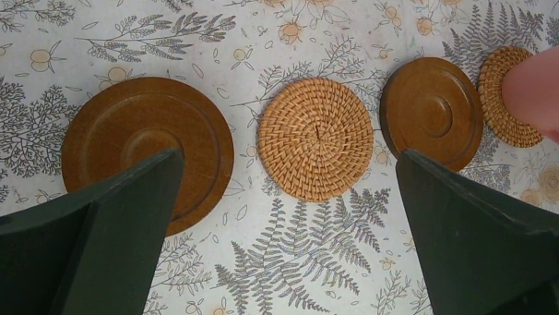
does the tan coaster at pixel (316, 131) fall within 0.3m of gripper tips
yes

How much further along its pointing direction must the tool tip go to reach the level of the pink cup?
approx. 0.13m

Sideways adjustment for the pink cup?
right 0.22m

